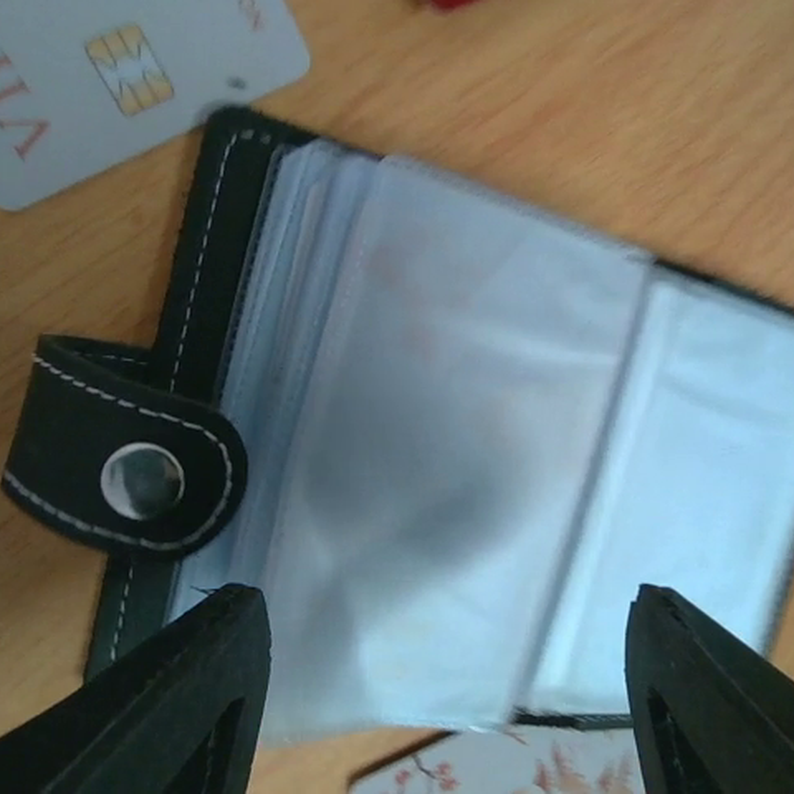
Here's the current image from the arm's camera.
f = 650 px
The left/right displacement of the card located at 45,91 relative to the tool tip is 6 centimetres left.
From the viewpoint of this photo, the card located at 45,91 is 9 centimetres away.
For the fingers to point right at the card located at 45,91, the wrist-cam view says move up.
